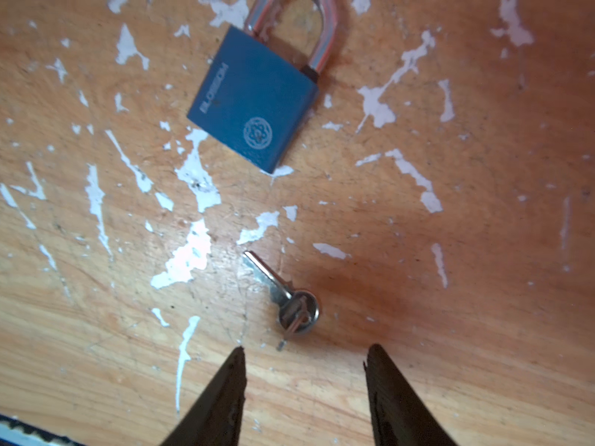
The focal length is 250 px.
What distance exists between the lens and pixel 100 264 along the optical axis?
122 millimetres

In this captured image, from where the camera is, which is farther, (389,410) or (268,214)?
(268,214)

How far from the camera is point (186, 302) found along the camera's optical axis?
12.1 centimetres

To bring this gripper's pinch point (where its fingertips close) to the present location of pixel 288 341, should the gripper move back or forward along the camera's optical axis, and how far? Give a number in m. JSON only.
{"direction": "forward", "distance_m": 0.023}

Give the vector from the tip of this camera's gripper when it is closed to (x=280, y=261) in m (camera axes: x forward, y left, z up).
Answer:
(0.017, 0.011, 0.032)

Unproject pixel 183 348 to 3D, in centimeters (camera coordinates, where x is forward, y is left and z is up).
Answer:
(12.6, 5.5, -5.7)

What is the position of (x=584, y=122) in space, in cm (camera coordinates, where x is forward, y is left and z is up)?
(8.9, -11.0, 3.6)

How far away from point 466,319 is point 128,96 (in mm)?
171

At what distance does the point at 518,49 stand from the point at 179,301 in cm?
17.1

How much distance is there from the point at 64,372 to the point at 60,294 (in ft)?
0.13

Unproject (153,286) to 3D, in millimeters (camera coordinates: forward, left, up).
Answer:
(122, 67, -28)

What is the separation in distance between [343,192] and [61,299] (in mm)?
144

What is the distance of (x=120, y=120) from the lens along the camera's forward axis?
0.11m

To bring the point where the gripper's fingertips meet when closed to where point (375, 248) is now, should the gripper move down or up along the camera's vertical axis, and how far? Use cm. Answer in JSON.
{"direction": "up", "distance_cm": 3.7}

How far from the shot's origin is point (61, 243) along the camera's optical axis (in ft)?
0.40

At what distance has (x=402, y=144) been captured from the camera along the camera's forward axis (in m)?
0.10

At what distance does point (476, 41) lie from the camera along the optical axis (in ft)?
0.29

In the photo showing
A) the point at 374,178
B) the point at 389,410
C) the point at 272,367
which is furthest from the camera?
the point at 272,367

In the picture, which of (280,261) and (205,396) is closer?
(205,396)

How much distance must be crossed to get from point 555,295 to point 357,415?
0.10 m

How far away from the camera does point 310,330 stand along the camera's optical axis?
117 millimetres

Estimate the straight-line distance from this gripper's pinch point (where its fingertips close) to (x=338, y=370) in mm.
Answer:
33

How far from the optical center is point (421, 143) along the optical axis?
0.319ft

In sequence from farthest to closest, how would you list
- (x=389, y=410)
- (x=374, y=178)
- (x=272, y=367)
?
(x=272, y=367) → (x=374, y=178) → (x=389, y=410)

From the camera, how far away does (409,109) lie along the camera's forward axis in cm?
9.6

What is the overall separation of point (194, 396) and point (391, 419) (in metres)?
0.10
